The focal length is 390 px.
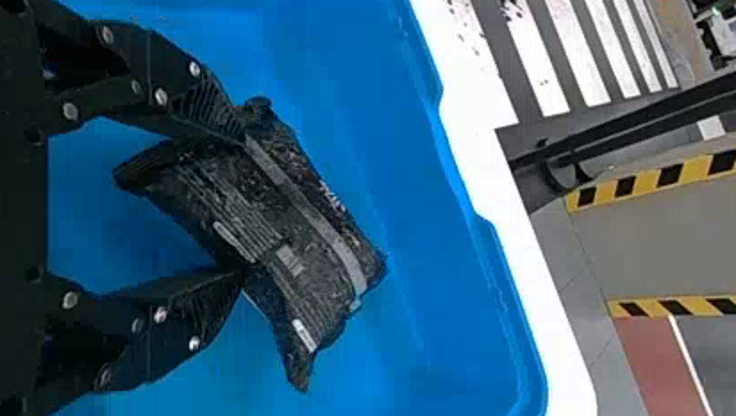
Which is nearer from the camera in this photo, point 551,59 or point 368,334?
point 368,334

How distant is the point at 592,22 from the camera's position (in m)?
3.225

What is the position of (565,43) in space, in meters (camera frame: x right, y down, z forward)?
(1.406, -1.173, 2.720)

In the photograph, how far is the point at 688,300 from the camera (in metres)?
1.793

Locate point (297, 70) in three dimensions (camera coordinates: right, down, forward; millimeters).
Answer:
(-48, -94, 265)

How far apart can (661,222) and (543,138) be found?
2.292ft

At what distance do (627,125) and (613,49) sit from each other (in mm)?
2912

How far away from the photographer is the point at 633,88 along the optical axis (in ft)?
11.312

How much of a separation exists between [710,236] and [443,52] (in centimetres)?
194.2

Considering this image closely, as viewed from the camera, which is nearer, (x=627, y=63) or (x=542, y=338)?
(x=542, y=338)

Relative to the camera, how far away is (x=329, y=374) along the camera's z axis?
0.235 meters

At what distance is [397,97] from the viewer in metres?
0.248

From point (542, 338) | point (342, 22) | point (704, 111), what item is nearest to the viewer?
point (342, 22)

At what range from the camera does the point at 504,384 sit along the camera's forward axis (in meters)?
0.234

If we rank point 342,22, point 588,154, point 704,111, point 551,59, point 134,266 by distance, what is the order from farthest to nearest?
point 551,59
point 588,154
point 704,111
point 342,22
point 134,266

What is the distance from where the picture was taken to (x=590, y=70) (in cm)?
289.7

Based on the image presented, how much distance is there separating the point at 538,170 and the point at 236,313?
206.6 centimetres

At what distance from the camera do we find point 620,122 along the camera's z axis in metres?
1.156

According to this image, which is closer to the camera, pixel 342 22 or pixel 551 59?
pixel 342 22

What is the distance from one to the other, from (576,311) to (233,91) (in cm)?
205.9

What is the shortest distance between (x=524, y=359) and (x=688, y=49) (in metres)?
6.360

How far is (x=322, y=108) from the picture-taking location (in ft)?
0.878

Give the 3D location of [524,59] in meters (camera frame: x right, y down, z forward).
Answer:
(0.920, -0.874, 2.256)
